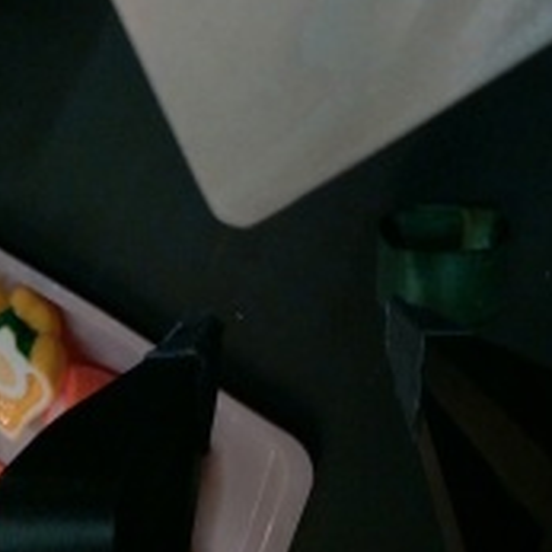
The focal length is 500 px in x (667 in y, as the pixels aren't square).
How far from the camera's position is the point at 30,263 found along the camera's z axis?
211 millimetres

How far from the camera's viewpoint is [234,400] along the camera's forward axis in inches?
8.21

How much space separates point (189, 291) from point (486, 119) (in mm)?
119

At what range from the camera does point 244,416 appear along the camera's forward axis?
8.22 inches

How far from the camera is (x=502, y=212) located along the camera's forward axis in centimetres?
17.1

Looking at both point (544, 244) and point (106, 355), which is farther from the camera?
point (106, 355)

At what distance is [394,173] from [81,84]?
0.116m

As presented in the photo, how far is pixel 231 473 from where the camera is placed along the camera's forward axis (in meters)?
0.225

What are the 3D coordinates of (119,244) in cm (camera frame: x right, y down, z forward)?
(-6.2, -1.0, 20.0)

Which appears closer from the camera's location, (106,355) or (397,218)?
(397,218)

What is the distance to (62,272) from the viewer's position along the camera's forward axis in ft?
0.686

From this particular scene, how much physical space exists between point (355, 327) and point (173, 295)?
0.073m

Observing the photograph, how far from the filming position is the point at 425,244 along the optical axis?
0.176 metres

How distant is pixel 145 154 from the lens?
0.615 ft

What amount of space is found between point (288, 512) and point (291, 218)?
0.102 meters

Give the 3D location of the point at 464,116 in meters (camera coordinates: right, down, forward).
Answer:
(0.062, -0.040, 0.164)

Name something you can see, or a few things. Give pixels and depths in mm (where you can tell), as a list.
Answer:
- pink tray (250, 435): 214 mm
- egg sushi (4, 352)
